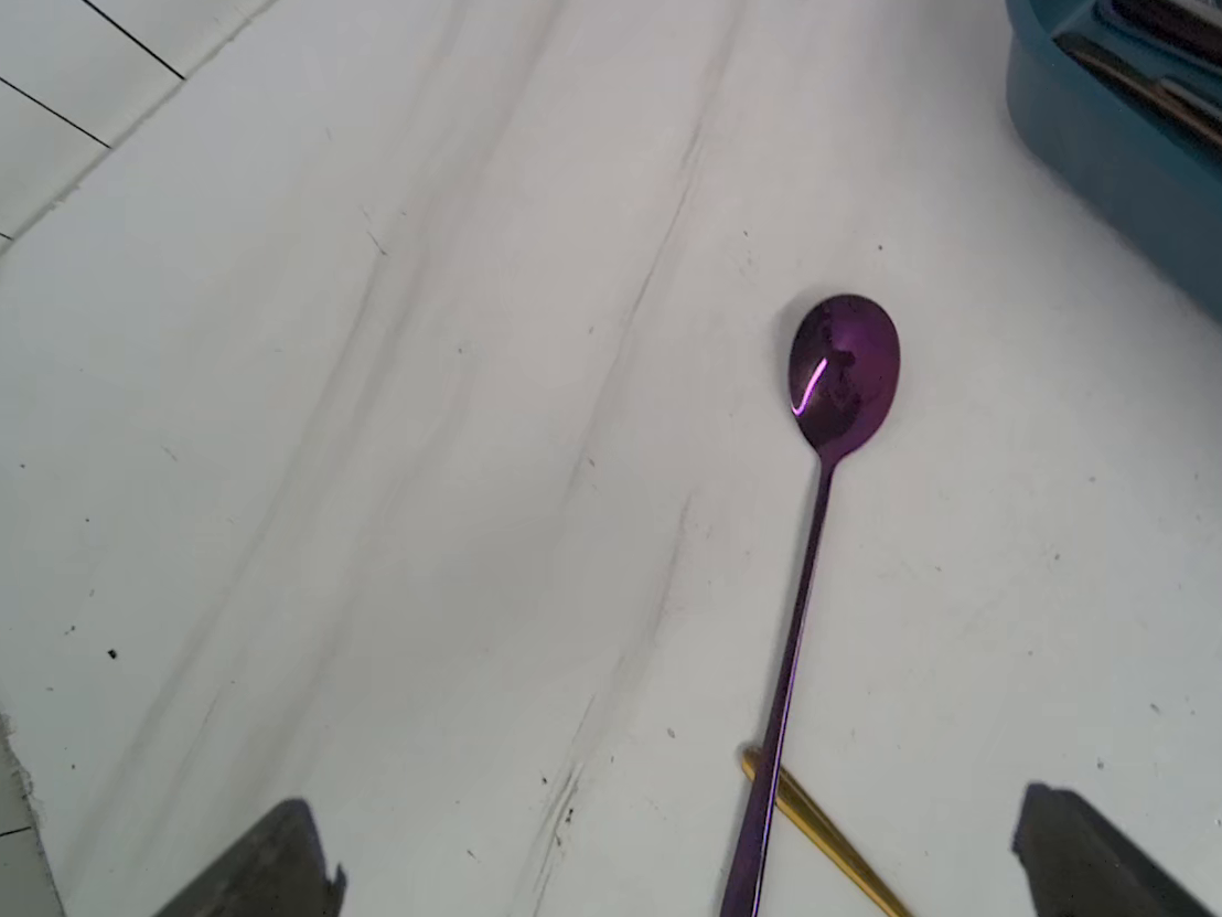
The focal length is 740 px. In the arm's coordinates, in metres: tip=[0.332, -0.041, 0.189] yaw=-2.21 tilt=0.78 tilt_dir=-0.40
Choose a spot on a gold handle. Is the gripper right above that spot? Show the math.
Gold handle: pixel (791, 798)
Spot straight below the gripper: (767, 702)
Error right in the image ≈ 0.006 m
Error up in the image ≈ -0.028 m
Image right, in the arm's axes = (cos(yaw), sin(yaw)) = (cos(-2.21), sin(-2.21)) = (-0.597, -0.803)
Image up, in the arm's axes = (-sin(yaw), cos(yaw)) = (0.803, -0.597)
Move = error right · image right + error up · image up = 0.006 · (-0.597, -0.803) + (-0.028) · (0.803, -0.597) = (-0.026, 0.012) m
New position = tip + move = (0.332, -0.041) + (-0.026, 0.012) = (0.306, -0.029) m
Distance to move = √((-0.026)² + 0.012²) = 0.029 m
Lined up (within 0.02 m)? 0.029 ≥ 0.02, so no
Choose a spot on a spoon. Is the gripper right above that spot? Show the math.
Spoon: pixel (843, 356)
Spot straight below the gripper: (767, 702)
Error right in the image ≈ 0.034 m
Error up in the image ≈ 0.107 m
Image right, in the arm's axes = (cos(yaw), sin(yaw)) = (cos(-2.21), sin(-2.21)) = (-0.597, -0.803)
Image up, in the arm's axes = (-sin(yaw), cos(yaw)) = (0.803, -0.597)
Move = error right · image right + error up · image up = 0.034 · (-0.597, -0.803) + 0.107 · (0.803, -0.597) = (0.066, -0.091) m
New position = tip + move = (0.332, -0.041) + (0.066, -0.091) = (0.398, -0.132) m
Distance to move = √(0.066² + (-0.091)²) = 0.112 m
Lined up (within 0.02 m)? 0.112 ≥ 0.02, so no
